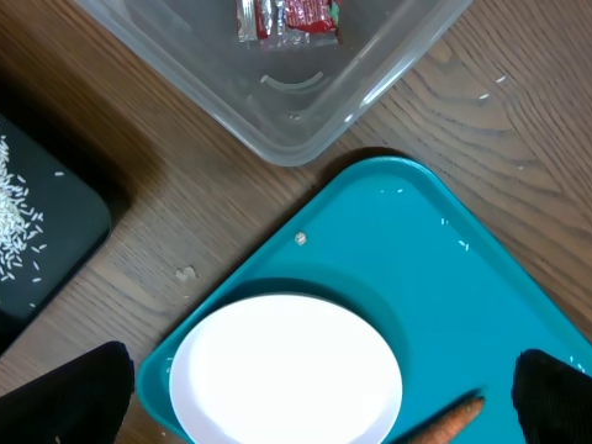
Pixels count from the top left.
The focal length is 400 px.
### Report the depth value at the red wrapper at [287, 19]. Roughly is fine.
0.21 meters

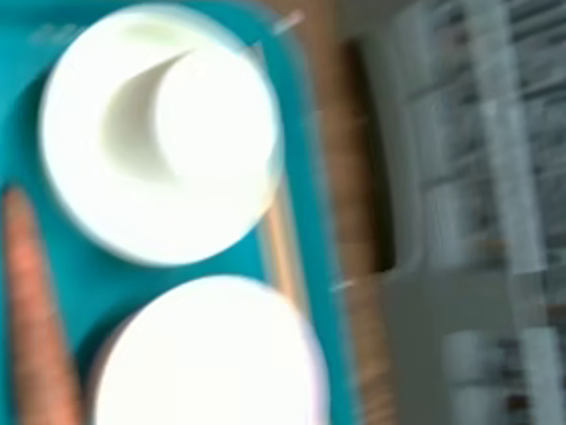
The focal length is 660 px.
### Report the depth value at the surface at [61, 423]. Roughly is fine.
0.28 meters

